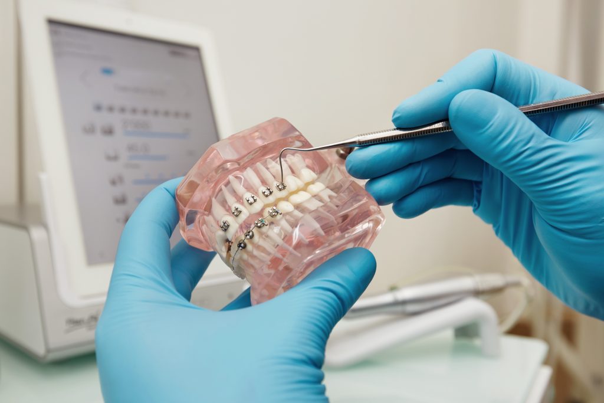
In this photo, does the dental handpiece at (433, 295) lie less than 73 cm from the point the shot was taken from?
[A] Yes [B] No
A
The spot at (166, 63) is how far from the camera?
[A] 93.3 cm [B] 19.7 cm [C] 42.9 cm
C
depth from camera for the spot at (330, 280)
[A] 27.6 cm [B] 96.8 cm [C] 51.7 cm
A
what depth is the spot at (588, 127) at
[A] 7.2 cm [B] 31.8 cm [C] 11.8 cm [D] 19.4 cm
B
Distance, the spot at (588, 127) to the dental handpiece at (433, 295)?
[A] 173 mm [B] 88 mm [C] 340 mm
A
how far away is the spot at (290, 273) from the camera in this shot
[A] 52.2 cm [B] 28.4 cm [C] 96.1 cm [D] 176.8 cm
B
